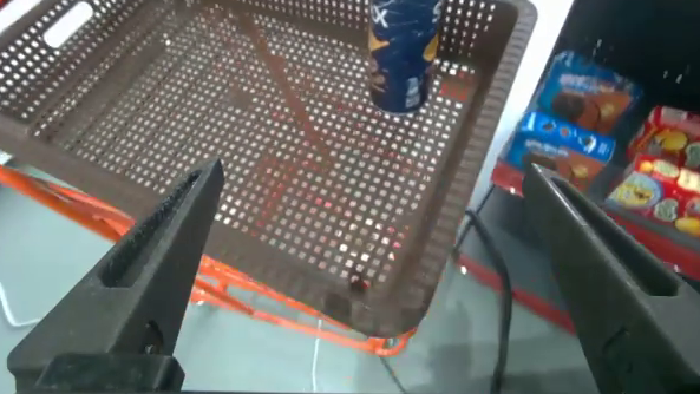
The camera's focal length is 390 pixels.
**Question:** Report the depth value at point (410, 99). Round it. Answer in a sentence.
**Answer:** The camera is separated from point (410, 99) by 32 cm.

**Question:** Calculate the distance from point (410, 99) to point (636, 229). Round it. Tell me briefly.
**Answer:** Straight-line distance, point (410, 99) to point (636, 229): 41 cm.

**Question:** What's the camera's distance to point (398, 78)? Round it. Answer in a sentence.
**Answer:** Measured from the camera, point (398, 78) is 29 cm away.

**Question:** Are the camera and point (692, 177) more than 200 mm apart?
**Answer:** Yes

